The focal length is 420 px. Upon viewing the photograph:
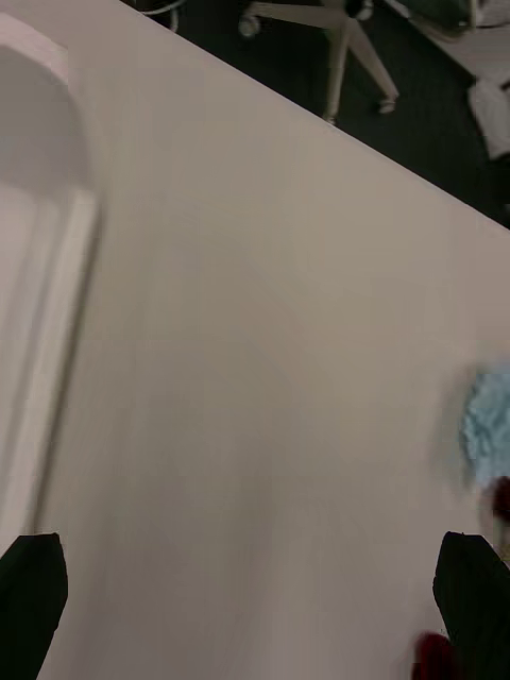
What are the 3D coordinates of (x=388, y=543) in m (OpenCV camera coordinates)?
(0.135, 0.203, 0.413)

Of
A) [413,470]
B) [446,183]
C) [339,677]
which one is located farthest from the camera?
[446,183]

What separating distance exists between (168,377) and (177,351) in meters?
0.022

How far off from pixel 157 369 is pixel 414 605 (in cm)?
36.1

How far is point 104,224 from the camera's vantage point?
306mm

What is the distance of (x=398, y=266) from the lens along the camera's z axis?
476 millimetres

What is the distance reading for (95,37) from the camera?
320 millimetres

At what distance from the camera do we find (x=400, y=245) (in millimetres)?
482

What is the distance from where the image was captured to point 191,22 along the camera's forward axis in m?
1.257

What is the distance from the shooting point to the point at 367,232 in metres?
0.455

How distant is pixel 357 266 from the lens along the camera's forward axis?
0.440 metres

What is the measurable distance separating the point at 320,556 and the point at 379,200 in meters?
0.377

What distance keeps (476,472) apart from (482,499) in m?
0.057

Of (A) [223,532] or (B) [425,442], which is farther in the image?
(B) [425,442]

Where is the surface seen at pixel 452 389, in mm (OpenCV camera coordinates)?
(239, 59, 498)

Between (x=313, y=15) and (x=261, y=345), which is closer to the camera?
(x=261, y=345)

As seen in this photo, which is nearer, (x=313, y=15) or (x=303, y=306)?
(x=303, y=306)

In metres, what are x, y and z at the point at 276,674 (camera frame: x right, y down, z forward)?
(0.019, 0.269, 0.331)

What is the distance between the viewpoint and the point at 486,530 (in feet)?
1.637

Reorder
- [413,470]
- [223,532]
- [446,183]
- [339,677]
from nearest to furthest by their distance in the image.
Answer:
[223,532] < [339,677] < [413,470] < [446,183]

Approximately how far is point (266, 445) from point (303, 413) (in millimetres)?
48

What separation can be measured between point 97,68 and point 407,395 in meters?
0.420

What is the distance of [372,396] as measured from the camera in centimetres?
42.7
